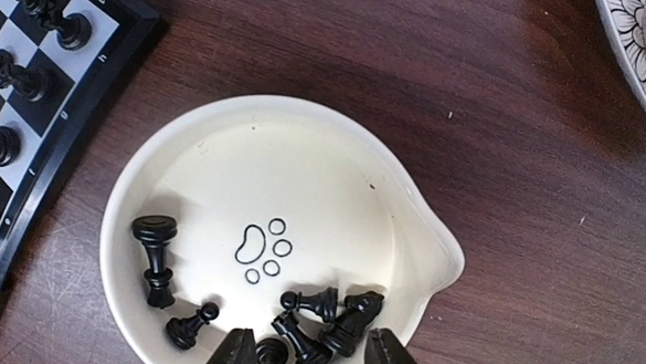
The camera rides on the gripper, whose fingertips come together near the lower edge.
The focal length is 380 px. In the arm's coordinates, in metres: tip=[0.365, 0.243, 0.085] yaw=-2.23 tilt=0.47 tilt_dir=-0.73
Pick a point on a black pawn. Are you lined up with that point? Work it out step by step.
Black pawn: pixel (182, 330)
Where the gripper would land: (304, 282)
Offset right in the image ~ -0.053 m
Offset up in the image ~ -0.021 m
Image right, in the arm's axes = (cos(yaw), sin(yaw)) = (cos(-2.23), sin(-2.23)) = (-0.612, -0.790)
Image up, in the arm's axes = (-sin(yaw), cos(yaw)) = (0.790, -0.612)
Move = offset right * image right + offset up * image up = -0.053 * (-0.612, -0.790) + (-0.021) * (0.790, -0.612) = (0.016, 0.055) m
Target = tip + move = (0.365, 0.243) + (0.016, 0.055) = (0.381, 0.298) m
Length of the move = sqrt(0.016**2 + 0.055**2) = 0.057 m
Lined up (within 0.02 m)? 0.057 >= 0.02, so no
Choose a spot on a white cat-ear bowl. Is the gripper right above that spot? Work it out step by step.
White cat-ear bowl: pixel (281, 175)
Where the gripper would land: (304, 282)
Offset right in the image ~ -0.009 m
Offset up in the image ~ 0.046 m
Image right, in the arm's axes = (cos(yaw), sin(yaw)) = (cos(-2.23), sin(-2.23)) = (-0.612, -0.790)
Image up, in the arm's axes = (-sin(yaw), cos(yaw)) = (0.790, -0.612)
Move = offset right * image right + offset up * image up = -0.009 * (-0.612, -0.790) + 0.046 * (0.790, -0.612) = (0.042, -0.021) m
Target = tip + move = (0.365, 0.243) + (0.042, -0.021) = (0.407, 0.222) m
Length of the move = sqrt(0.042**2 + (-0.021)**2) = 0.047 m
Lined up (within 0.02 m)? 0.047 >= 0.02, so no
